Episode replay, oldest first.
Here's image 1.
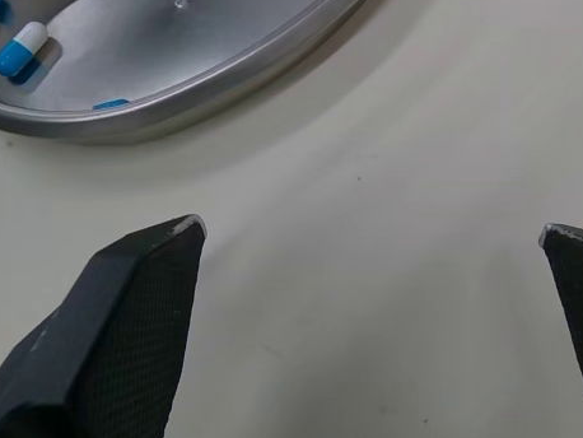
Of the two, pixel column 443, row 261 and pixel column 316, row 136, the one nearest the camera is pixel column 443, row 261.
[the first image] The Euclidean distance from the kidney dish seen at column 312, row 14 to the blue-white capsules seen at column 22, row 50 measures 4in.
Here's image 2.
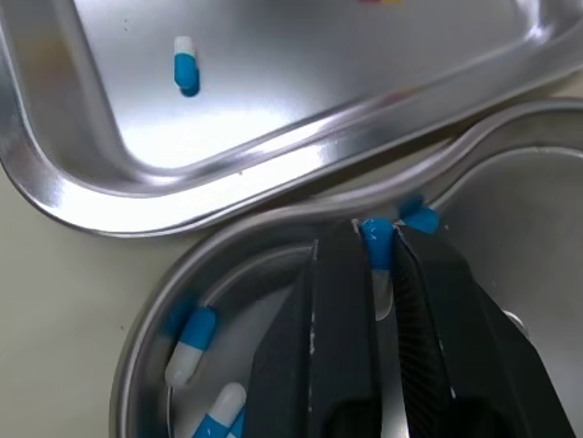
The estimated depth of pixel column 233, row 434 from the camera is 5in.
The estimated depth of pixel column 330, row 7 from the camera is 7in.
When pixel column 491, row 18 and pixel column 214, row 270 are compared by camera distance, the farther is pixel column 491, row 18.
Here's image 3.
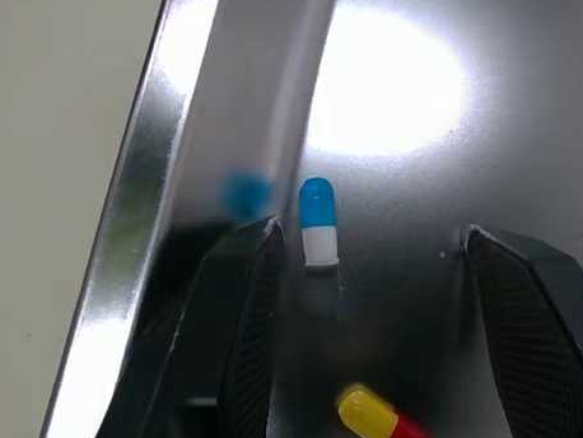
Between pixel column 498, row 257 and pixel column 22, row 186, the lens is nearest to pixel column 498, row 257.
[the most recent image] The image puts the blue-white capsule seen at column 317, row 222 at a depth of 4in.
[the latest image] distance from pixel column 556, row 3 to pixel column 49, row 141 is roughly 5in
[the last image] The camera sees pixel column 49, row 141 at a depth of 5in.
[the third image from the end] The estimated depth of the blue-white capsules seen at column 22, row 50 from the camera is 7in.
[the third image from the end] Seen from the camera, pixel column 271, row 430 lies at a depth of 4in.
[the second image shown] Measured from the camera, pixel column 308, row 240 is 6in away.
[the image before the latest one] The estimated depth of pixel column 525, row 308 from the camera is 6in.
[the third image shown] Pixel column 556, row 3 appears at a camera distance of 4in.
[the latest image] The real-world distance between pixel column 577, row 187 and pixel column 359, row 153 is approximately 2in.
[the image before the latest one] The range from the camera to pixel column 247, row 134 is 7in.
